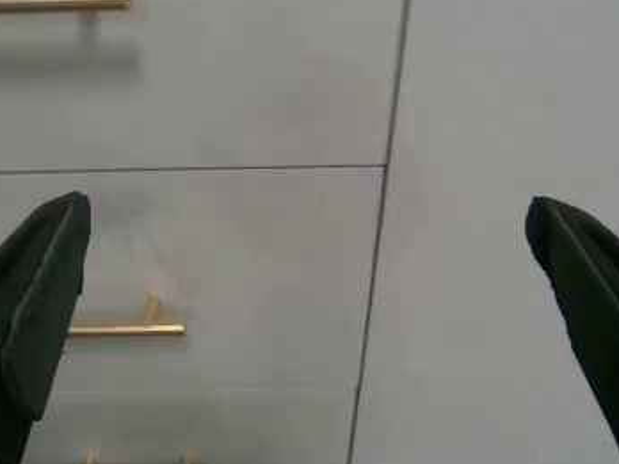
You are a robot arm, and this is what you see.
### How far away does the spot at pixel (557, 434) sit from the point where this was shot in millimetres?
~663 mm

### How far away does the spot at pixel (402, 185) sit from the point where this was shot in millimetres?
~399 mm

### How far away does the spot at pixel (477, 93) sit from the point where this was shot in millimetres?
~357 mm

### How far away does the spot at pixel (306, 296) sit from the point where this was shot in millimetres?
~464 mm

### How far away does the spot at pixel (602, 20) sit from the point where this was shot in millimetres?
~332 mm

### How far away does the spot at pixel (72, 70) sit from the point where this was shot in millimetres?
~312 mm

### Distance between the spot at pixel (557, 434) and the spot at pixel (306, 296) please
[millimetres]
~383 mm

